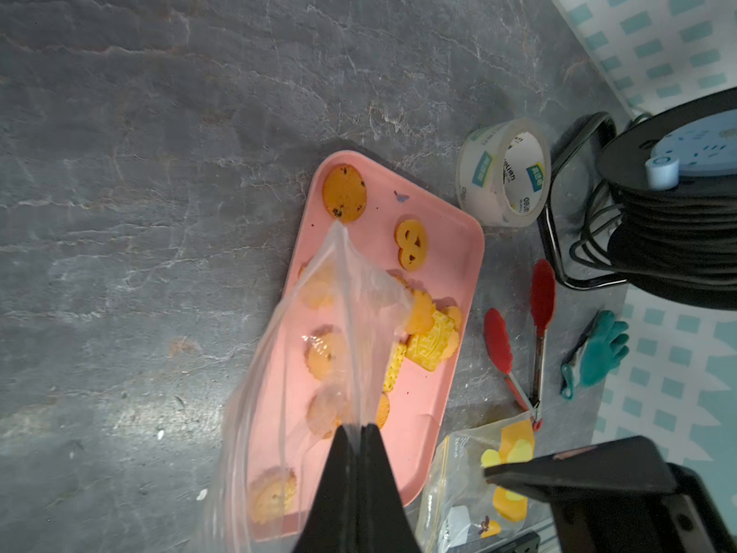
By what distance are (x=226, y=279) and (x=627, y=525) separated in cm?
26.8

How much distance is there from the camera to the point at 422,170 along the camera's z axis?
0.310 meters

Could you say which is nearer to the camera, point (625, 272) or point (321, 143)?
point (321, 143)

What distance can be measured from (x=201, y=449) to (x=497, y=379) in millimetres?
373

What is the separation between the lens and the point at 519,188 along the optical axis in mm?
369

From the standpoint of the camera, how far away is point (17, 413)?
167 millimetres

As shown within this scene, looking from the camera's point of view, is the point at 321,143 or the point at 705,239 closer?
the point at 321,143

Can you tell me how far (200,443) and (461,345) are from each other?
0.888ft

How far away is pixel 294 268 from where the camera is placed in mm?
240

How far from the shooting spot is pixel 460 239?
0.352 metres

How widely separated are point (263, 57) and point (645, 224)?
448 millimetres

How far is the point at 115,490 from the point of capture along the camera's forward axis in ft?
0.655

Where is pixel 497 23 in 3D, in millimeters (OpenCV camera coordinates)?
(140, -261, 339)

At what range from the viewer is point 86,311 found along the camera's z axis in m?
0.177

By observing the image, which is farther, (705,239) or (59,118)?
(705,239)

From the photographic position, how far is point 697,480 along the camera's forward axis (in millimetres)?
157

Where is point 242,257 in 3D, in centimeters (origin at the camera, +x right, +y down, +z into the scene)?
(-9.4, -1.3, 22.3)

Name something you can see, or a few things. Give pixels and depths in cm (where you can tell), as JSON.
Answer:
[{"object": "bag", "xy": [339, 311]}, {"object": "cookies", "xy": [343, 192], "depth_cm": 25.4}]
